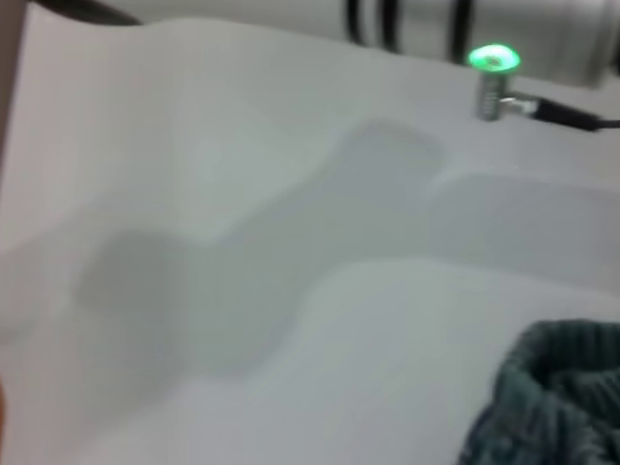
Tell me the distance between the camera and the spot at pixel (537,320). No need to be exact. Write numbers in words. Thirty-five centimetres
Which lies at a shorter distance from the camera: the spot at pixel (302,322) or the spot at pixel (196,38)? The spot at pixel (302,322)
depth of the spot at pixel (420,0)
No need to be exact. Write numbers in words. Twenty-one centimetres
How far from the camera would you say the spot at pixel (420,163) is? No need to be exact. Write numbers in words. Forty-one centimetres
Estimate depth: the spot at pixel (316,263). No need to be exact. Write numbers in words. Thirty-nine centimetres
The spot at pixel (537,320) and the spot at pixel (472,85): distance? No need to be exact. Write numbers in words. Fifteen centimetres
